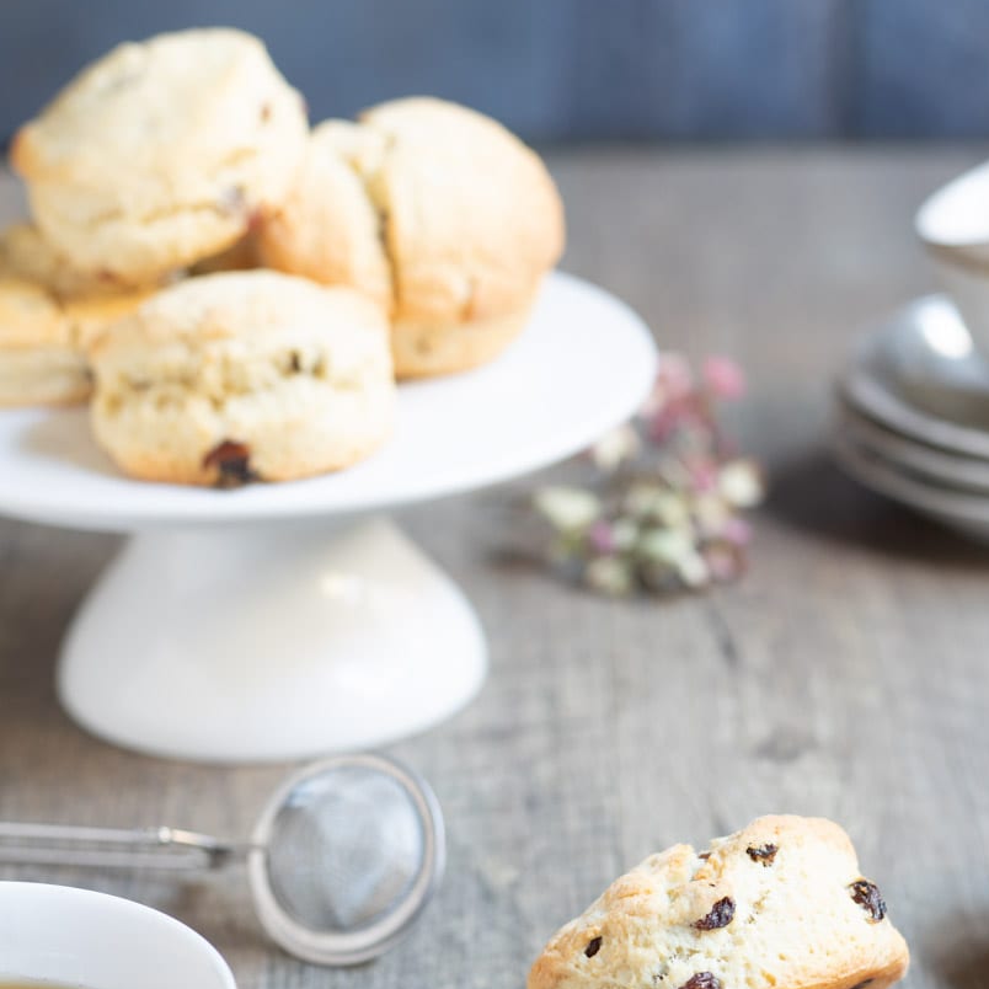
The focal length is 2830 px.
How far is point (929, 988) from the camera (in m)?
0.584
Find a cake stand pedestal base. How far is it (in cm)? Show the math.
Location: (270, 643)
Edges: (63, 656), (481, 631)
Span in pixels = sqrt((481 - 63)**2 + (656 - 631)**2) = 419 px
True span ~ 9.9 cm
Distance from the camera = focal length * true span / span in pixels = 2830 * 9.9 / 419 = 66.9 cm
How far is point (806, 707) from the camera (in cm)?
69.5
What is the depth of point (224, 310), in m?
0.618
